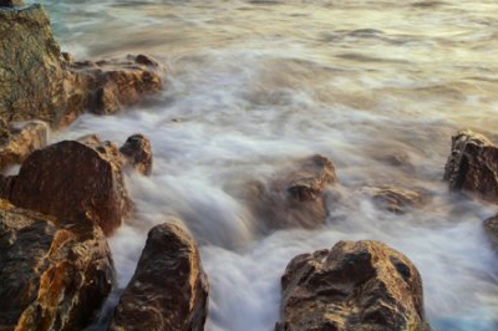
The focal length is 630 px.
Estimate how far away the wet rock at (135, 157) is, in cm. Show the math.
Edges: (141, 134), (141, 174)
Real span ≈ 33.1 cm
Span in the image = 174 - 134 = 40 px
Distance from the camera = focal length · real span / span in the image = 630 · 33.1 / 40 = 521.3 cm
